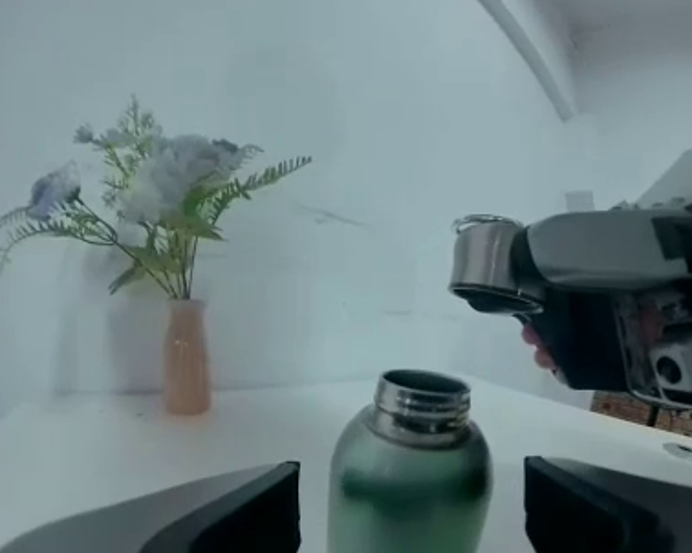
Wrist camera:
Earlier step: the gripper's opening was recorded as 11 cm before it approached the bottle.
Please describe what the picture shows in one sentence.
A green bottle with an open metal neck stands on a white surface between two dark gripper jaws, while another gripper device at the right holds a metallic lid and a vase of flowers stands behind.

So how far away from us is the point at column 174, row 143 in this picture in mm? A rough figure will do.
248

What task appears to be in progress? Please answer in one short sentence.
The lid of a bottle appears to be being removed or put back on.

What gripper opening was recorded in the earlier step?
11 cm

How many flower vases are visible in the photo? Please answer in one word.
One

Between the lid located at column 489, row 259 and the point at column 288, row 85, which is nearer the lens?
lid located at column 489, row 259

